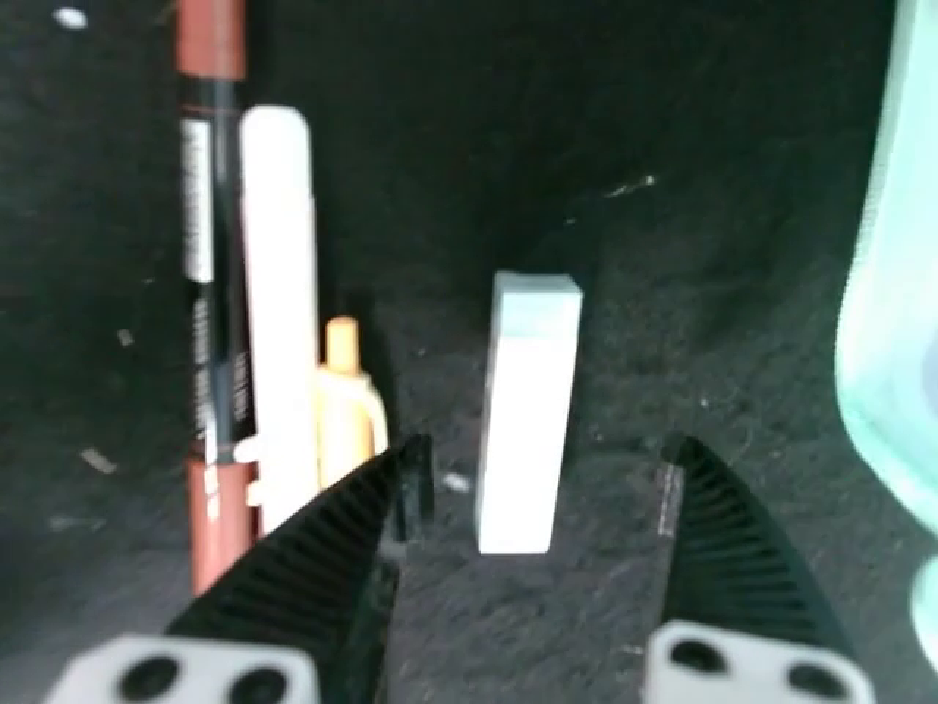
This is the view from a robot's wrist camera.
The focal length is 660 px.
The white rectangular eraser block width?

1.9 centimeters

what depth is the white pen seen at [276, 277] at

13.4 centimeters

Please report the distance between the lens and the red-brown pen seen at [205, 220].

13.0 centimeters

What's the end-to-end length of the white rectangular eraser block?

6.7 centimeters

